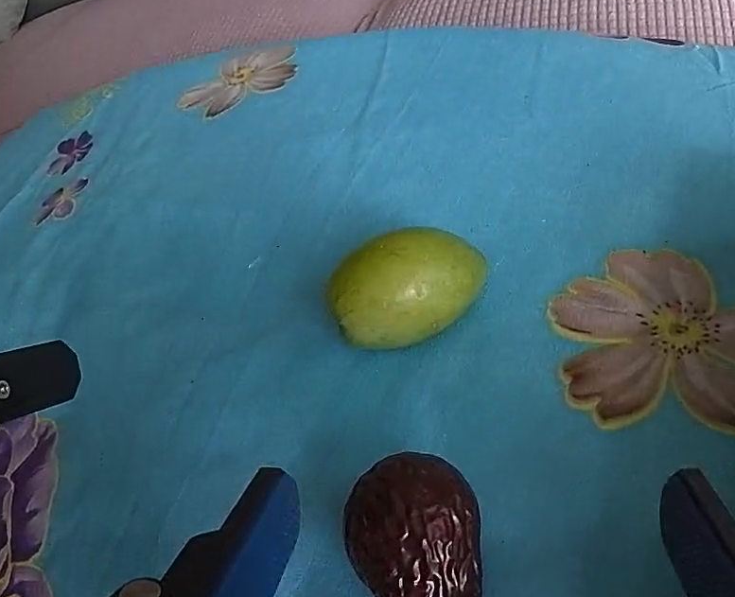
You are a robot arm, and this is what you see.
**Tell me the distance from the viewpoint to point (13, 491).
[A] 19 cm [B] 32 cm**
A

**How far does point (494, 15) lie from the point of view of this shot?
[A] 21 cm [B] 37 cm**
B

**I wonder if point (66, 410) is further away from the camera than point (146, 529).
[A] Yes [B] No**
A

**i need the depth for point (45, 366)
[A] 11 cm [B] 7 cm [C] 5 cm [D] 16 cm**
D

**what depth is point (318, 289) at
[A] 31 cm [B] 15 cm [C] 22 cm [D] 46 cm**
C

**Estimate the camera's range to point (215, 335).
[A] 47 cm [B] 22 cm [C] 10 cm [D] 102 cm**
B

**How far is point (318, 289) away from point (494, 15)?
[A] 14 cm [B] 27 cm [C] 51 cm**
B

